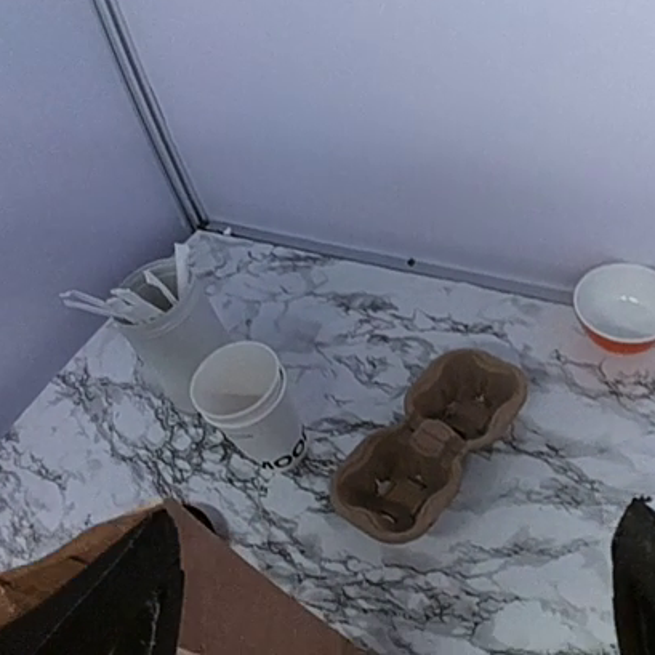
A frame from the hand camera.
For this image, determine the depth of the brown pulp cup carrier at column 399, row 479. I need it in centimetres. 50.0
Where's the lidless white cup at column 239, row 386 relative to the claw, left or right? left
The lidless white cup at column 239, row 386: still ahead of the fingertips after they advance 63 cm in the direction they face? Reply YES or NO. NO
Tell me the sideways distance I'd have to cover to line up with the brown pulp cup carrier. I need it in centimetres. Count right as positive. 0.7
